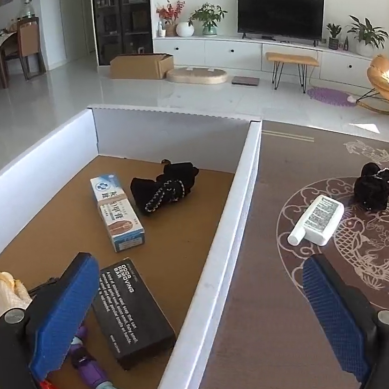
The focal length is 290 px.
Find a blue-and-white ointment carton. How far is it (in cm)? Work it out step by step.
Pixel: (117, 217)
Endpoints: (101, 217), (131, 205)
Apparent size = sqrt((131 - 101)^2 + (217 - 205)^2) = 32 px
Actual size: about 4.3 cm
Depth = focal length * actual size / apparent size = 290 * 4.3 / 32 = 39.0 cm
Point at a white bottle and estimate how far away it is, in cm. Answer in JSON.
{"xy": [318, 222], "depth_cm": 35.7}
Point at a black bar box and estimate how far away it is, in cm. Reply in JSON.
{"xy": [131, 311], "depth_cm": 23.6}
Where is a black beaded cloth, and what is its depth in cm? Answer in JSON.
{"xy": [164, 184], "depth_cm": 39.1}
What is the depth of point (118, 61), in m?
2.83
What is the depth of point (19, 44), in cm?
317.4
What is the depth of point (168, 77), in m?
2.77
